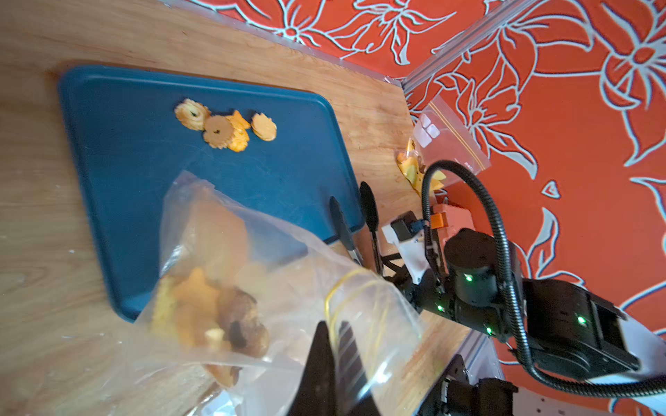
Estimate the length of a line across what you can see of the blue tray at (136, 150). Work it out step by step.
Actual span ≈ 39.0 cm
Edges: (83, 200), (340, 131)
Span in the image = √((340 − 83)² + (200 − 131)²) = 266 px
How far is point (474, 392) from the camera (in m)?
0.479
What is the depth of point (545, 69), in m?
0.568
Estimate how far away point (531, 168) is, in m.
0.608
